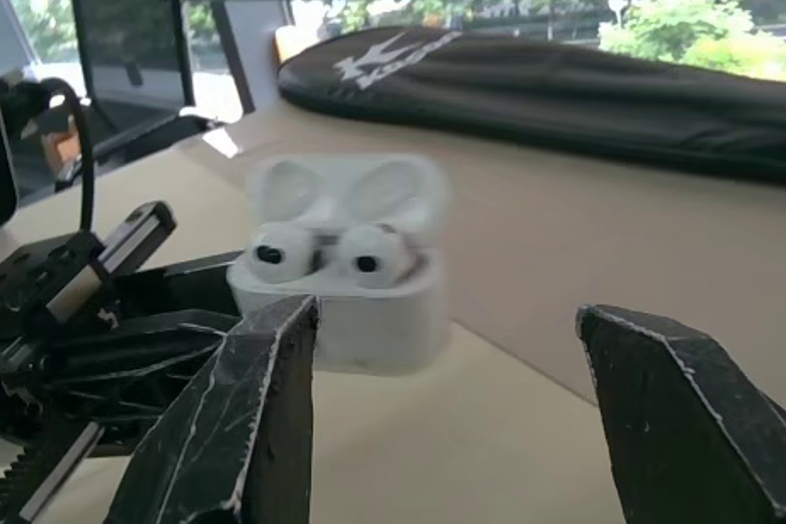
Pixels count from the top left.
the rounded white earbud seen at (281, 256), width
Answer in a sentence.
To grasp the rounded white earbud seen at (281, 256), the gripper must open about 18 mm.
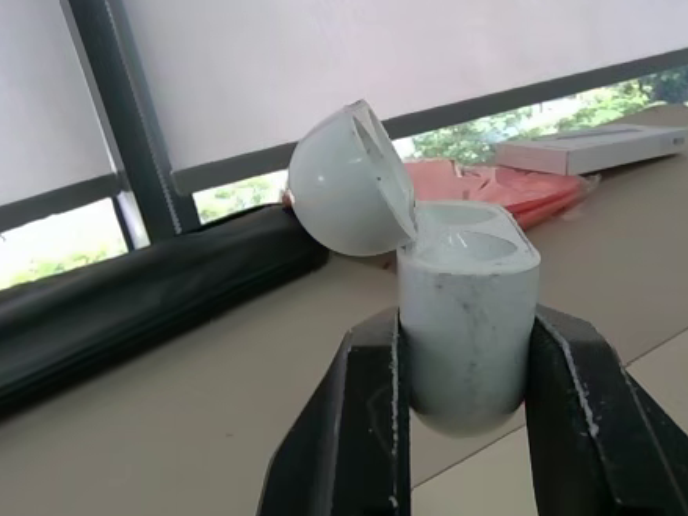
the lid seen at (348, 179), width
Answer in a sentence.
To grasp the lid seen at (348, 179), the gripper must open about 17 mm.
